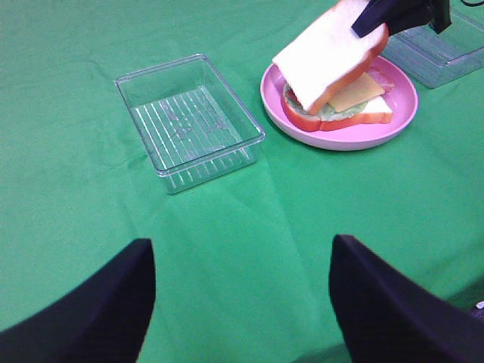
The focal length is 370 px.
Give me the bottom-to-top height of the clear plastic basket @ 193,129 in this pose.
4.7 centimeters

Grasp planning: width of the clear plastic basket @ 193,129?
13.9 centimeters

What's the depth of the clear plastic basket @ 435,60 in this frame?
53.6 centimeters

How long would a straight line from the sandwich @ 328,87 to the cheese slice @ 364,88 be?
9.2 centimeters

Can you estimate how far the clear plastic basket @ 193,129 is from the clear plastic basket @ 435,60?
35.6 centimeters

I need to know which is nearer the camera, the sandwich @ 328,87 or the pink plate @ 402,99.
The sandwich

